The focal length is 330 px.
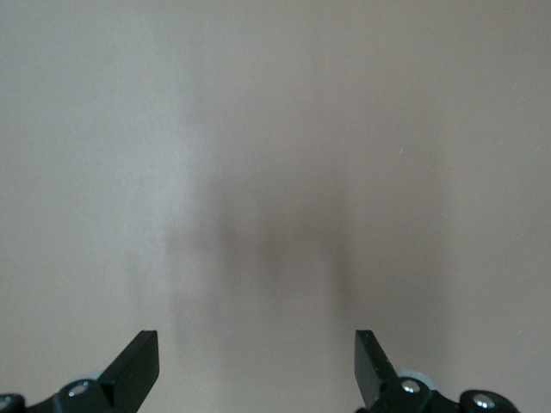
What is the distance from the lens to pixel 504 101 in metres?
0.32

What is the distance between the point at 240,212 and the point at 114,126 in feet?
0.39

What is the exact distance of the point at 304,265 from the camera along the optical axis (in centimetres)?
29.4

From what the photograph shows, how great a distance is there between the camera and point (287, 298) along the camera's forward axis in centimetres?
29.2

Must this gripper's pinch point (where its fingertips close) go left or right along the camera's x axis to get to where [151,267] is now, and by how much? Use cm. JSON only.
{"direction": "left", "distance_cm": 9.3}

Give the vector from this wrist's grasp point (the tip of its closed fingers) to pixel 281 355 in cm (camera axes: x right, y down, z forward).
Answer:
(1.4, 6.6, 12.9)

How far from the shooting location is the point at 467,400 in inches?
3.76

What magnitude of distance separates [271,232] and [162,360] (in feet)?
0.46

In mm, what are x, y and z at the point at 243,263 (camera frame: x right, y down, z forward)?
(-30, 45, 284)

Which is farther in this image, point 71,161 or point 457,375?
point 457,375

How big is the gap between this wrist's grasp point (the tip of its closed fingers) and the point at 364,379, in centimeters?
5.5

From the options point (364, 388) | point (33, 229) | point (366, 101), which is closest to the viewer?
point (364, 388)

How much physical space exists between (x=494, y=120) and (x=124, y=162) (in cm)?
34.0

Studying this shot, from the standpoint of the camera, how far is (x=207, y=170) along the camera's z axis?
0.28m

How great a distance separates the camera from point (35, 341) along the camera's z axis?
10.16 inches

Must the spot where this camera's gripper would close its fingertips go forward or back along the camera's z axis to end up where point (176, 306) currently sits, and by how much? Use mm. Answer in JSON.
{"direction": "forward", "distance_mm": 112}

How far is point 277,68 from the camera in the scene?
0.28 m

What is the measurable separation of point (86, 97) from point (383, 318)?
0.32 metres

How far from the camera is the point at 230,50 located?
0.896 feet

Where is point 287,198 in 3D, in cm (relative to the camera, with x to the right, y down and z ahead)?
(0.8, -1.0, 28.8)

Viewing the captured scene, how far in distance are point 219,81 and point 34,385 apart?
0.28 meters

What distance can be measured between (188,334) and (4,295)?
14.2 cm

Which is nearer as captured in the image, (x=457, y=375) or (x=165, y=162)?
(x=165, y=162)

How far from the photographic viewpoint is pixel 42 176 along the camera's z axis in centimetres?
25.4

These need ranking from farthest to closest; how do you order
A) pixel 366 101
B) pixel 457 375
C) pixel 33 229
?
pixel 457 375 → pixel 366 101 → pixel 33 229

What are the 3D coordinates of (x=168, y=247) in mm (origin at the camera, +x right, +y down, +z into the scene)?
(-90, 30, 273)
